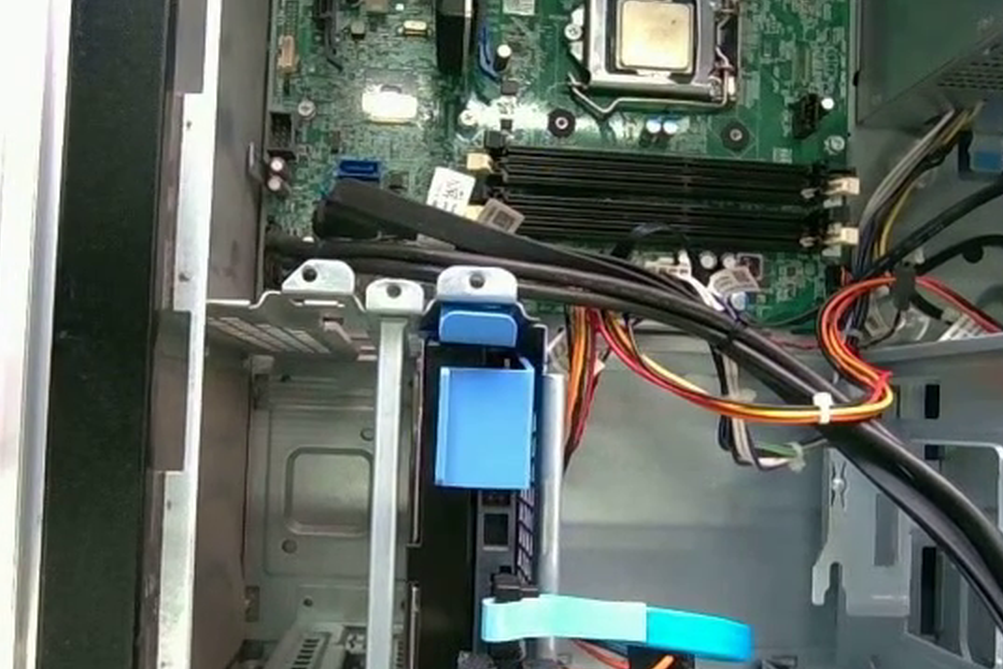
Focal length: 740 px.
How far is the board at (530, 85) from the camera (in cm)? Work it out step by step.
True span ≈ 24.5 cm
Opposite edges: (271, 85), (847, 85)
Apparent span = 847 − 271 = 576 px
Depth = focal length × true span ÷ apparent span = 740 × 24.5 ÷ 576 = 31.5 cm
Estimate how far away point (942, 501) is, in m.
0.212
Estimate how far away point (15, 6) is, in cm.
31.3
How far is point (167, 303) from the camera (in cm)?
14.6
